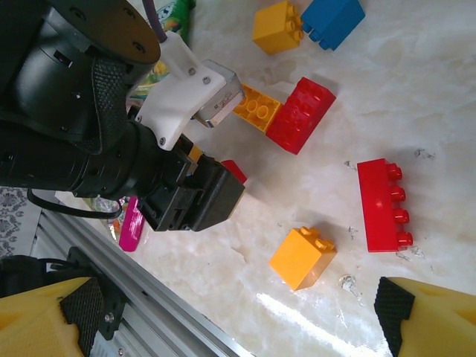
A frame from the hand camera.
To get the long red brick at (383, 204) sliding toward the orange-yellow cube at (301, 256), which side of it do I hit, right or left, camera view?
right
To put the orange-yellow cube at (301, 256) on the opposite side of the long red brick at (383, 204) in the camera's view, should it be moved left or right?
right
